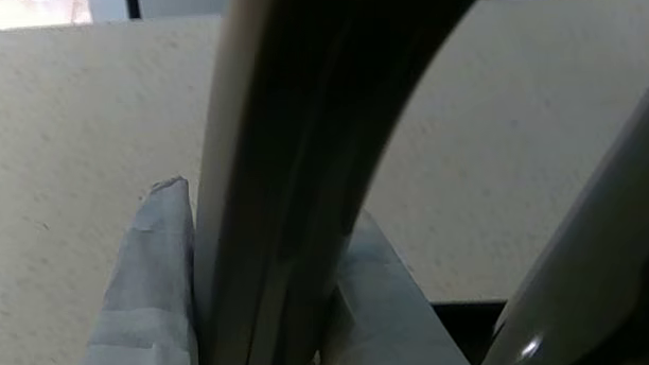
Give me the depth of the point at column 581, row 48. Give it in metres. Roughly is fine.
0.45 metres.
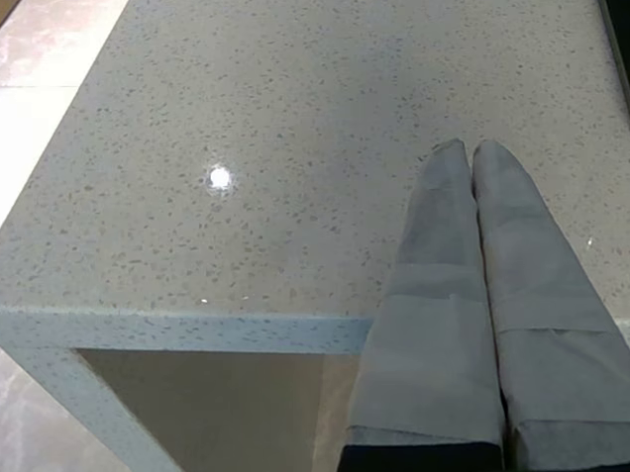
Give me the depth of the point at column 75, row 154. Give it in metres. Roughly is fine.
0.41 metres.
